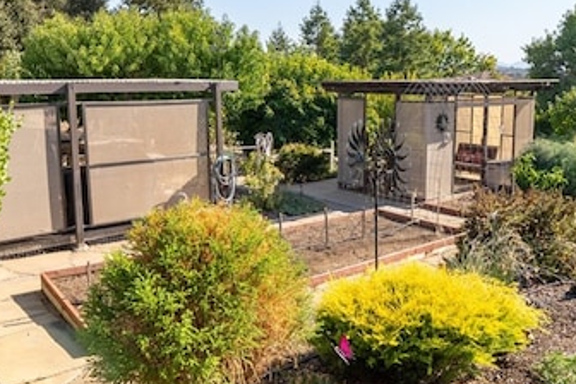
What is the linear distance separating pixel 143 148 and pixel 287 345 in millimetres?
6020

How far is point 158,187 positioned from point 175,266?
245 inches

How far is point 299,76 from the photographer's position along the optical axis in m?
18.0

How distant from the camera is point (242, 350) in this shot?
126 inches

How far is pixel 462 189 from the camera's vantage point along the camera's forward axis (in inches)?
467

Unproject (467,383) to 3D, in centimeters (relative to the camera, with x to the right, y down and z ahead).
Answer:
(118, 126, 371)

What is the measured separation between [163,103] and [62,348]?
15.1 feet

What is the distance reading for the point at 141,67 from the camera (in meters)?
14.9

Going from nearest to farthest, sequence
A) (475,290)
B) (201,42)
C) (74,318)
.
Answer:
(475,290) < (74,318) < (201,42)

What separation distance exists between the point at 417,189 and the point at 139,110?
5.18 meters

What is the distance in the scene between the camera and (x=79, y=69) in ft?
45.8

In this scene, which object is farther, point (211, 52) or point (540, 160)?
point (211, 52)

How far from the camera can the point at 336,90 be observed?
11.9m

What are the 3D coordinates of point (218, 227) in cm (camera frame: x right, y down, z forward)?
(-38, 20, 329)

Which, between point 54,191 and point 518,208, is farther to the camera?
point 54,191

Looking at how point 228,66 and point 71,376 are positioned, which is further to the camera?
point 228,66

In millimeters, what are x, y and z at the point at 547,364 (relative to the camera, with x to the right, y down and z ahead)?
(1704, 1132, 3643)

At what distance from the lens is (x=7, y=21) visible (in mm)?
24344

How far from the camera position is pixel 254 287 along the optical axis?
327 centimetres

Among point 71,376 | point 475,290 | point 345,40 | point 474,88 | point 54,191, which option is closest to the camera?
point 475,290

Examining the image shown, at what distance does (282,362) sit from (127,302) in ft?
3.74

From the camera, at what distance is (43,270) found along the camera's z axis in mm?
7550

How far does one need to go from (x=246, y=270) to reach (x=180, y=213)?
19.5 inches
